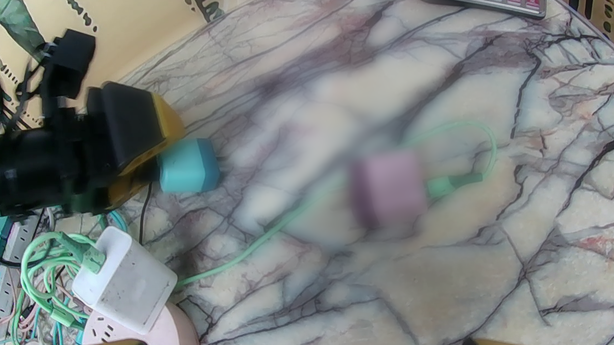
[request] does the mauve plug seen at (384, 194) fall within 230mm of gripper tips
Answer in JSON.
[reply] {"answer": true}
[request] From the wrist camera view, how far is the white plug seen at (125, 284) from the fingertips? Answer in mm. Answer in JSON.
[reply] {"answer_mm": 156}
